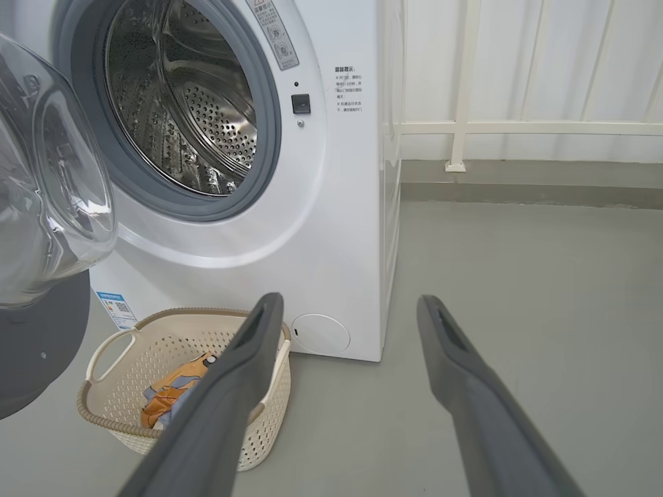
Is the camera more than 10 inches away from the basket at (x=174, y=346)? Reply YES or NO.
YES
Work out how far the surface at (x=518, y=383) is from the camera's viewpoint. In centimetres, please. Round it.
Around 55 centimetres
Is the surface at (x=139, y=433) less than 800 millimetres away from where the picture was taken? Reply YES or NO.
YES
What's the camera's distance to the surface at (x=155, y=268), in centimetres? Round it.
Around 58 centimetres
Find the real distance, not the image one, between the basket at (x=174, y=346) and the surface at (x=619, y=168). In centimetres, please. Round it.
Around 143 centimetres
